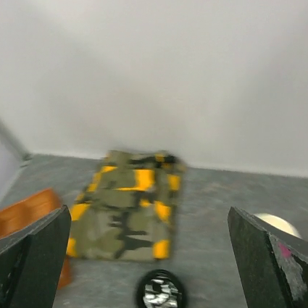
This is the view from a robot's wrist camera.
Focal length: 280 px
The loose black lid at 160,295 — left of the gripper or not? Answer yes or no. no
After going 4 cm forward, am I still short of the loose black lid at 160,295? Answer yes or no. yes
